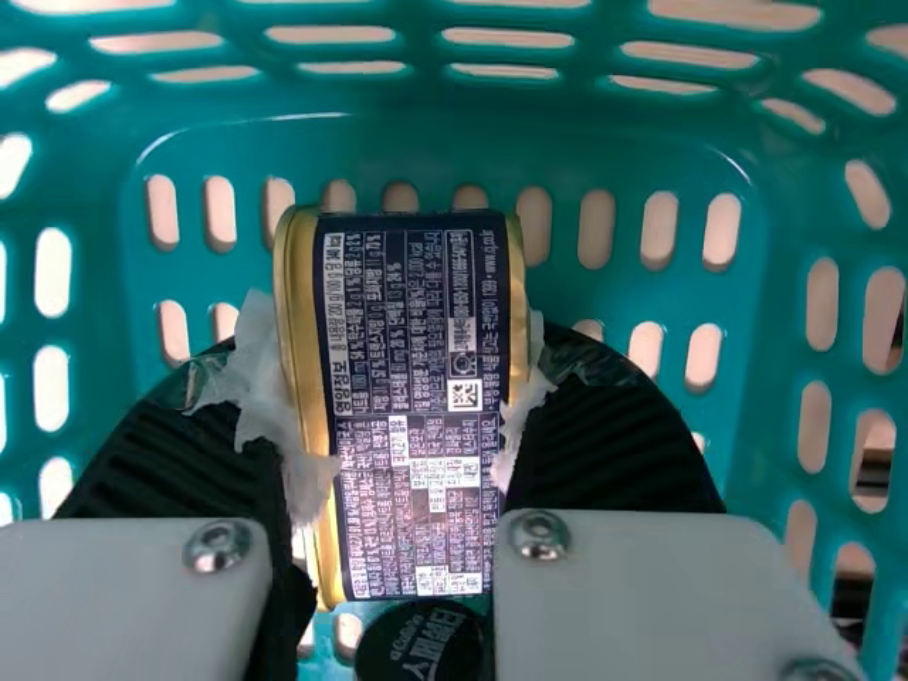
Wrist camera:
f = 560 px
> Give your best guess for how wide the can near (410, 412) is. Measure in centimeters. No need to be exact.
4 cm
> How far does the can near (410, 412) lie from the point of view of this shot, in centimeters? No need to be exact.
It's roughly 11 cm from the lens.
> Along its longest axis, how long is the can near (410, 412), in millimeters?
82 mm, roughly.
